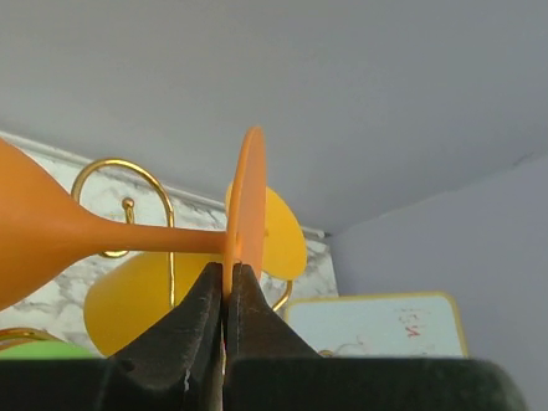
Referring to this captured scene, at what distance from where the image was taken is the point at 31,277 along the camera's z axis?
142mm

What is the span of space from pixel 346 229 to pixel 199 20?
0.704 meters

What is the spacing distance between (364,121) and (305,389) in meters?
0.652

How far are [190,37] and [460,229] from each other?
0.652m

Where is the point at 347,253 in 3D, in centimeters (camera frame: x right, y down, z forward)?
(15.8, 10.5, 106.0)

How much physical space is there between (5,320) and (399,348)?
1.849 feet

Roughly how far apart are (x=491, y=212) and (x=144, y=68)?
66.8 cm

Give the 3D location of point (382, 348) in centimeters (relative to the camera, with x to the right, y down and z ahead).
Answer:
(17.0, 22.6, 77.2)

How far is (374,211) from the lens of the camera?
0.999 meters

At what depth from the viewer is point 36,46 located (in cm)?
45.0

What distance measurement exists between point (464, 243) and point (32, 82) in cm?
75.3

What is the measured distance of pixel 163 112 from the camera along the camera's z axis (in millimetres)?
578

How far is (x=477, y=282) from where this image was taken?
2.881ft

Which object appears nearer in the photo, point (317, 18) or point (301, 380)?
point (301, 380)

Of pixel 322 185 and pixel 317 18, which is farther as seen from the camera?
pixel 322 185

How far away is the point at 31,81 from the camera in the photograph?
0.495m

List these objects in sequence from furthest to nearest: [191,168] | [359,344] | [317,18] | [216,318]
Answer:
[359,344] → [191,168] → [317,18] → [216,318]

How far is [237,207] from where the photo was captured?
136 millimetres

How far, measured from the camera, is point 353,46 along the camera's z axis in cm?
51.3

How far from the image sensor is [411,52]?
0.536 meters

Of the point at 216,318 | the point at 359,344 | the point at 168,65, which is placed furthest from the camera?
the point at 359,344

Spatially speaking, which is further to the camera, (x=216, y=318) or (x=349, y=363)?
(x=216, y=318)

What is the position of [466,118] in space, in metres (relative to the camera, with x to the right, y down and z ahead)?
(0.269, -0.121, 0.692)
